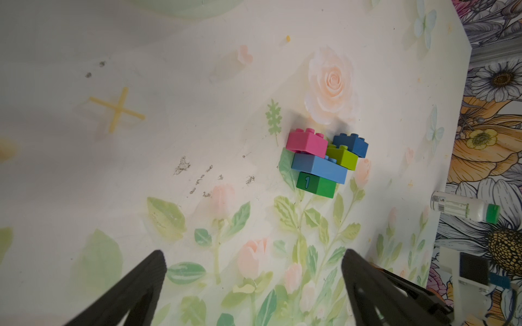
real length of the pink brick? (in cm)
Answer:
about 4.3cm
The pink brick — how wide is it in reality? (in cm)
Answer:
about 2.5cm
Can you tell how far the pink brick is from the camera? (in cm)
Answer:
about 19.1cm
